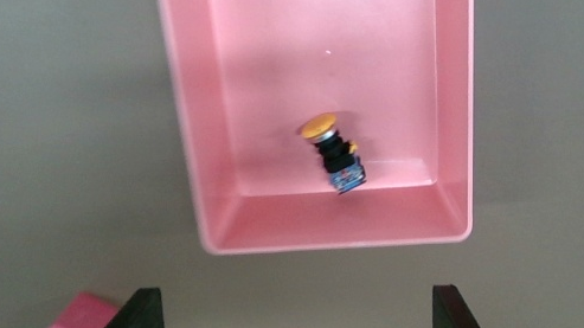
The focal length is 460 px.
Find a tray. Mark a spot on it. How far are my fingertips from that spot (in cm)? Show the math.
Where the fingertips would meet: at (298, 294), depth ~ 16.4 cm
Tray: at (457, 56), depth ~ 38.8 cm
Ahead = object depth - fingertip depth = 38.8 - 16.4 = 22.4 cm
Right of the fingertips ~ 12.0 cm
Down from the fingertips ~ -12.0 cm
Distance = sqrt(ahead**2 + right**2 + down**2) = sqrt(22.4**2 + 12.0**2 + (-12.0)**2) = 28.1 cm
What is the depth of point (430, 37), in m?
0.449
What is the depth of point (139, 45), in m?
0.465
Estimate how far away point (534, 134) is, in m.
0.474
